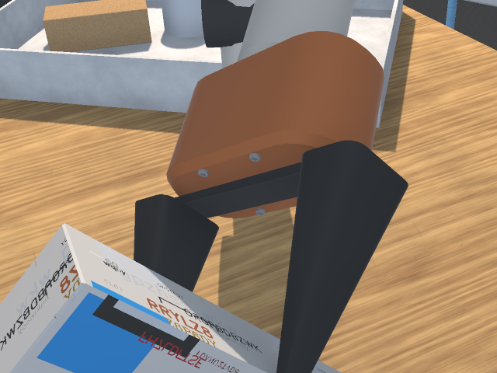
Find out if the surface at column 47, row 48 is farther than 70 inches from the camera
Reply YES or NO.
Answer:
NO
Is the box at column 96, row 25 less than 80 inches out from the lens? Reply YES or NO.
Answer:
YES
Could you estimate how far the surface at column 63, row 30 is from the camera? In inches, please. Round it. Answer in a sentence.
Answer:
The z-distance from the camera to the surface at column 63, row 30 is 43 inches.
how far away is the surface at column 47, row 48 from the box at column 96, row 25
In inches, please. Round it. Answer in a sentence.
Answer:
Measured in 3D, the distance from the box at column 96, row 25 to the surface at column 47, row 48 is 4 inches.
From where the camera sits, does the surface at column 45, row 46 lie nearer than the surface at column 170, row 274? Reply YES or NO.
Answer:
NO
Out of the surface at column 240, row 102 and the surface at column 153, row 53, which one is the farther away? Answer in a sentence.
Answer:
When the surface at column 240, row 102 and the surface at column 153, row 53 are compared by camera distance, the farther is the surface at column 153, row 53.
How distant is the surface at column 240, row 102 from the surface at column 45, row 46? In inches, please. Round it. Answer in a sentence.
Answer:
The straight-line distance between the surface at column 45, row 46 and the surface at column 240, row 102 is 35 inches.
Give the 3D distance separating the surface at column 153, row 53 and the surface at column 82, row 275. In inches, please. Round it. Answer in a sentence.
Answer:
The direct distance between the surface at column 153, row 53 and the surface at column 82, row 275 works out to 36 inches.
